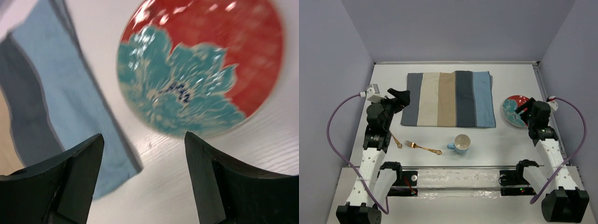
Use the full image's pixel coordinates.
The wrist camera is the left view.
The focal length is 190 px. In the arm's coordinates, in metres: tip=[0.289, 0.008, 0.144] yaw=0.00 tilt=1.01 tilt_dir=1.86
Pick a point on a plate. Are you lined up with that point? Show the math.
Plate: at (205, 70)
Spot straight below the gripper: (177, 133)
Gap right in the image ~ 0.036 m
Gap up in the image ~ 0.081 m
Image right, in the arm's axes = (cos(yaw), sin(yaw)) = (cos(0.00), sin(0.00)) = (1.000, 0.000)
Image up, in the arm's axes = (-sin(yaw), cos(yaw)) = (0.000, 1.000)
Move = gap right * image right + gap up * image up = 0.036 * (1.000, 0.000) + 0.081 * (0.000, 1.000) = (0.036, 0.081) m
Goal = tip + move = (0.289, 0.008) + (0.036, 0.081) = (0.325, 0.089) m
Length of the move = sqrt(0.036**2 + 0.081**2) = 0.089 m
Lined up (within 0.02 m)? 0.089 >= 0.02, so no
